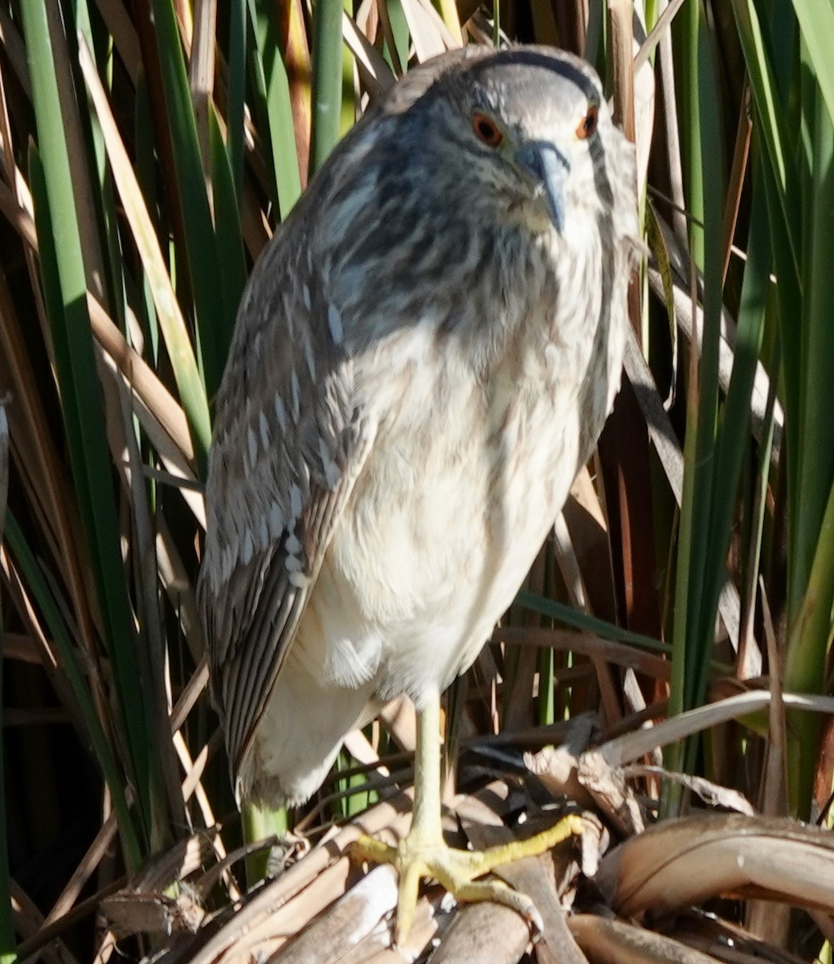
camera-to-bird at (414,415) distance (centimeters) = 105.3
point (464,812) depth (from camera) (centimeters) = 114.4
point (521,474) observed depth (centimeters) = 110.4
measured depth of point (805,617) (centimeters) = 100.9
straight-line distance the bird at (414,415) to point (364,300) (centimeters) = 6.3
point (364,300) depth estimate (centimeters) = 105.4
